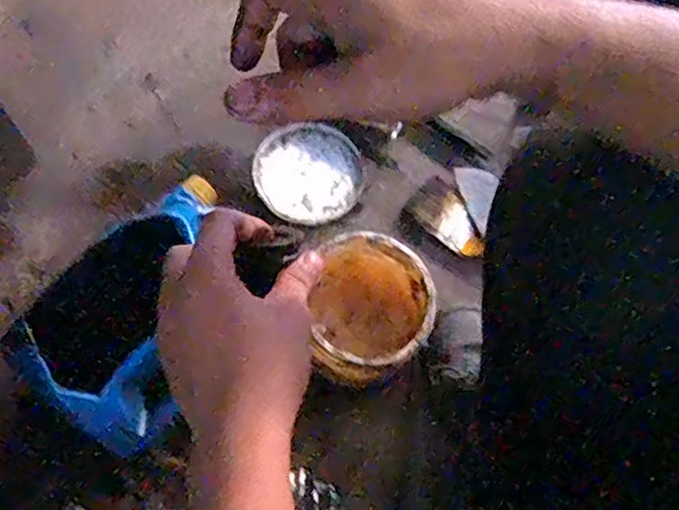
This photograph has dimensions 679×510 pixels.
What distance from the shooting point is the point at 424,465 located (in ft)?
2.365

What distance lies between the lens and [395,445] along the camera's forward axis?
0.730 m

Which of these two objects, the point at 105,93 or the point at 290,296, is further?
the point at 105,93

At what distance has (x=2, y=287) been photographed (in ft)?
2.571

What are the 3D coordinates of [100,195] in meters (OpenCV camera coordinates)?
(-0.325, -0.080, 0.832)

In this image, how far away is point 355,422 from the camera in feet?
2.430

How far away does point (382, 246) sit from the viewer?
72.6 cm

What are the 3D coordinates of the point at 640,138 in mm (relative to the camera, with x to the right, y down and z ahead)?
(162, -63, 342)

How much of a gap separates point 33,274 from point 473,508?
635 millimetres

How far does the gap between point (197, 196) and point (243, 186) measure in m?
0.103

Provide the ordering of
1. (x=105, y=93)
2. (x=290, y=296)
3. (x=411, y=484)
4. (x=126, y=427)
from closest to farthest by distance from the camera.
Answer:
(x=290, y=296) → (x=126, y=427) → (x=411, y=484) → (x=105, y=93)

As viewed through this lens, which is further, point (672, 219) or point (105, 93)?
point (105, 93)

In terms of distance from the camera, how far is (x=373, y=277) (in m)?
0.777

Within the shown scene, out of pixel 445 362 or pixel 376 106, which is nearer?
pixel 376 106

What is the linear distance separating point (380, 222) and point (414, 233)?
56mm

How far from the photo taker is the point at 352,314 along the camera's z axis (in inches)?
30.29

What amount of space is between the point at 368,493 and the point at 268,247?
0.450 m

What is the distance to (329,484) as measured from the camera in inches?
28.07

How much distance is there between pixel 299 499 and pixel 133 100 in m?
0.598

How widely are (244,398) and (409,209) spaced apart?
58.2 centimetres

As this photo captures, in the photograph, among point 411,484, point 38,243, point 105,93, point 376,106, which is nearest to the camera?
point 376,106

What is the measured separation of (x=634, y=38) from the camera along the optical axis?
0.294 metres

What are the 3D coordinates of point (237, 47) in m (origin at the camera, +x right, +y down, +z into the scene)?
(-0.052, -0.106, 0.315)
